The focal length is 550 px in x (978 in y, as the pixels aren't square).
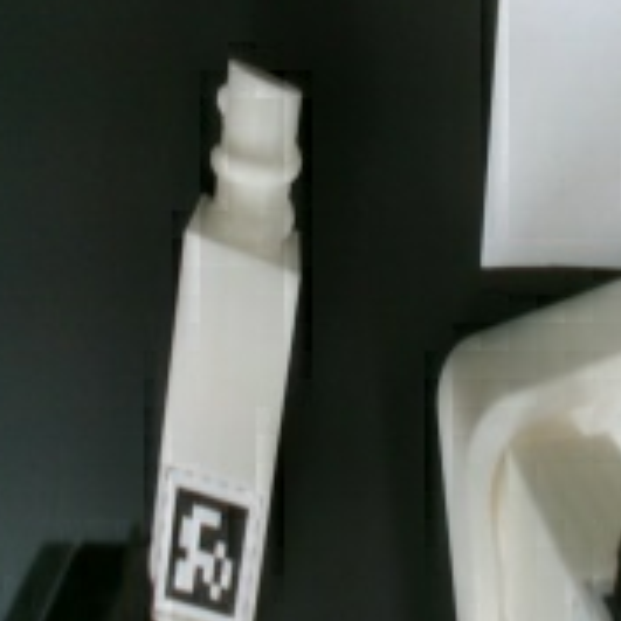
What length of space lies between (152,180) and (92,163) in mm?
17

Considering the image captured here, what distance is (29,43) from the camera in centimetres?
16.5

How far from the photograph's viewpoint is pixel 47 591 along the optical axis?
7.8 cm

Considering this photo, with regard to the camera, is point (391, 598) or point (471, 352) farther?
point (391, 598)

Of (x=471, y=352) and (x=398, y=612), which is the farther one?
(x=398, y=612)

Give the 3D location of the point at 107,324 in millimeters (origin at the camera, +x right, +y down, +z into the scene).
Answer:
(-64, 2, 179)

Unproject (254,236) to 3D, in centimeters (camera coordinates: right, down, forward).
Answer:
(-1.5, -1.1, 14.9)

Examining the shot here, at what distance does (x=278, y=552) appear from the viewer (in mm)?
194

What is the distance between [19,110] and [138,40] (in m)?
0.037

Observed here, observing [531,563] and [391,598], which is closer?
[531,563]

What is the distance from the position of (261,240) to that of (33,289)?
77 millimetres

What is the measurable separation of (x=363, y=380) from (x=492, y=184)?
0.183 feet

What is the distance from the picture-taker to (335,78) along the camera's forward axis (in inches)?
6.64

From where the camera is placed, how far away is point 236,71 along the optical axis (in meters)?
0.146

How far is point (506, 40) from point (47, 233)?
144mm

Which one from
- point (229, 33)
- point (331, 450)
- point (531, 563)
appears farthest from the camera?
point (331, 450)

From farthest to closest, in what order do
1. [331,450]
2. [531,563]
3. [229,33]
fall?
[331,450]
[229,33]
[531,563]

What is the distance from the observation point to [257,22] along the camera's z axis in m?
0.165

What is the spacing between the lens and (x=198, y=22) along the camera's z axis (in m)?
0.165

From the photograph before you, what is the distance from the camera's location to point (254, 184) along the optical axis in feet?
0.481

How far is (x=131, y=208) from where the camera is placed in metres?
0.173

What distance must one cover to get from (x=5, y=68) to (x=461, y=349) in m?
0.146

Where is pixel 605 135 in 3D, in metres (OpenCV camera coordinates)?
(0.095, -0.032, 0.173)
